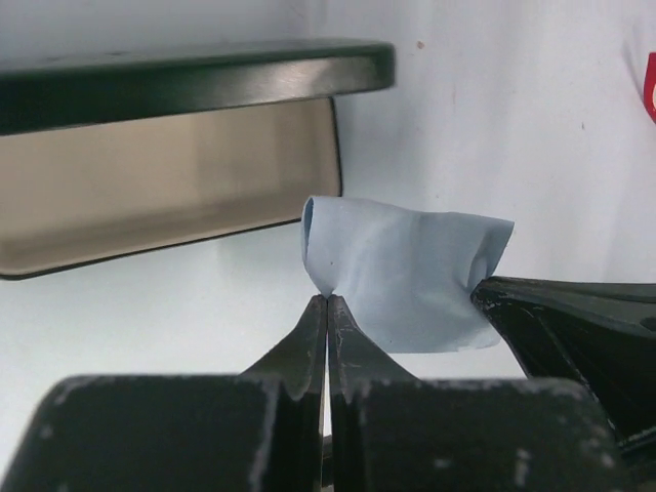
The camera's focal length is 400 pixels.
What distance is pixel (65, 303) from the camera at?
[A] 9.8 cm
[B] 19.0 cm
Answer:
[B] 19.0 cm
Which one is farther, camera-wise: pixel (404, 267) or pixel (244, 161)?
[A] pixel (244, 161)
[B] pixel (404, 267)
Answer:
[A] pixel (244, 161)
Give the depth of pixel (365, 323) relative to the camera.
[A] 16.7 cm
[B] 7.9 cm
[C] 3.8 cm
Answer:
[A] 16.7 cm
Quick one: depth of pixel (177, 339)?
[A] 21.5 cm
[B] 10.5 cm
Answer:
[A] 21.5 cm
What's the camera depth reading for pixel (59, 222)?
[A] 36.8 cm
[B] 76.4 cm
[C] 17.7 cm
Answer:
[C] 17.7 cm
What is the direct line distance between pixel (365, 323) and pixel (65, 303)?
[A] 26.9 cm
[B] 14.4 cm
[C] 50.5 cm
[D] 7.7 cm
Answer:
[B] 14.4 cm
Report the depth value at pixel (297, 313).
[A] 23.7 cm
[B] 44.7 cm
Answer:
[A] 23.7 cm
